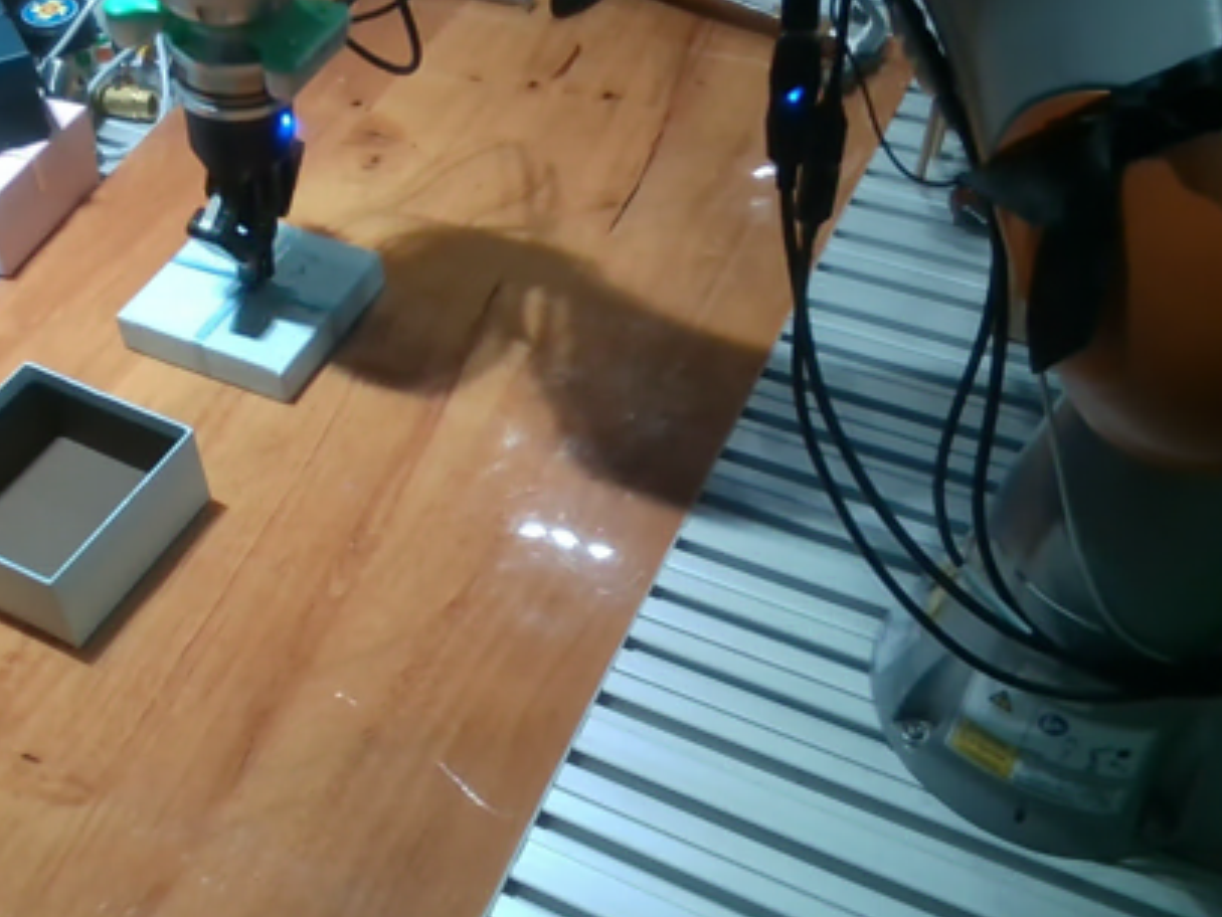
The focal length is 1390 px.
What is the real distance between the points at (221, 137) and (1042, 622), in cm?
59.7
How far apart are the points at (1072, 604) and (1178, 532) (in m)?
0.058
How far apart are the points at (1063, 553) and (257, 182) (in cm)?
59.0
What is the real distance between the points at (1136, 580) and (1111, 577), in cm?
1.0
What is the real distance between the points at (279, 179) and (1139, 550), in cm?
62.8
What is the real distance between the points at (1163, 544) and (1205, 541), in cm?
1.8
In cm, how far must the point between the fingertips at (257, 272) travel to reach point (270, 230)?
3.8
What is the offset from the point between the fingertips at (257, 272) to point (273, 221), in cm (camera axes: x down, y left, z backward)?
-3.5, -1.5, 2.8
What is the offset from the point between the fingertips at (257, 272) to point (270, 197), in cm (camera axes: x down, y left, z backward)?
-5.0, -1.6, 4.6
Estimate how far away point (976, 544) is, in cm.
71.6
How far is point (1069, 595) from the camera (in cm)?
66.9
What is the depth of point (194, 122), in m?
0.946
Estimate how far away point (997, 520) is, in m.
0.702
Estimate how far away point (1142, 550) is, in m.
0.656
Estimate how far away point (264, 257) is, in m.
1.085
